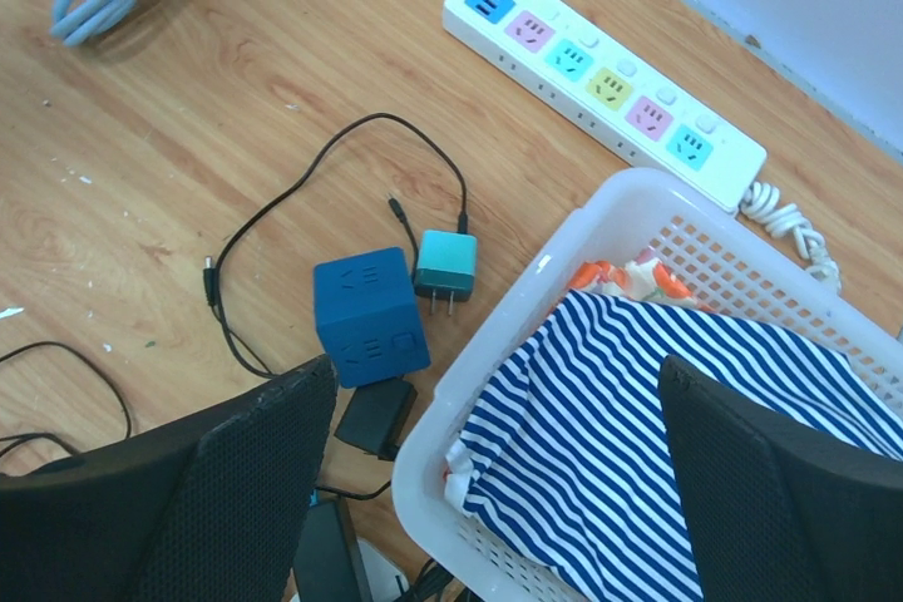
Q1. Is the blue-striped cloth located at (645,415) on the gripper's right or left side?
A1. Looks like right.

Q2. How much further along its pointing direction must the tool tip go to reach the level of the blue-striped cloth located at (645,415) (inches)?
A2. The blue-striped cloth located at (645,415): 3.6in.

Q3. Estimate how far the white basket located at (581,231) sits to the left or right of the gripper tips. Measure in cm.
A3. Around 4.3cm right.

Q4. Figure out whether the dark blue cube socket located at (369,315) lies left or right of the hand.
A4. Pretty sure it's left.

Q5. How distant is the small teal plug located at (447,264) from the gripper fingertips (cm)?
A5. I'd put it at 24.5cm.

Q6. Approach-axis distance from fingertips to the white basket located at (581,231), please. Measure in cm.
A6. Still 16.0cm.

